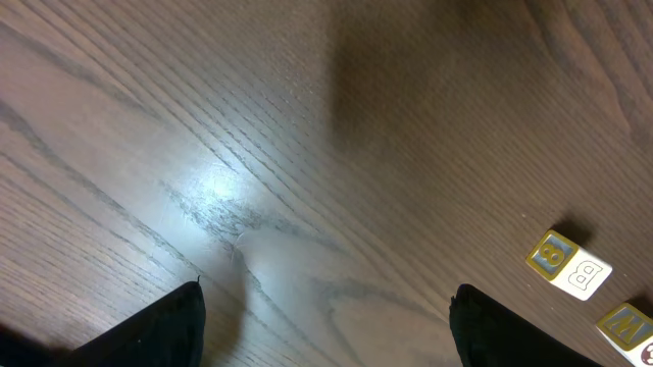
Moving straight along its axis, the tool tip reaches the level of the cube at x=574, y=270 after 9.4cm.
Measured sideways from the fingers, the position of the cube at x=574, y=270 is 15.8cm right.
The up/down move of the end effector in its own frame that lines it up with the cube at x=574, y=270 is 7.0cm down.
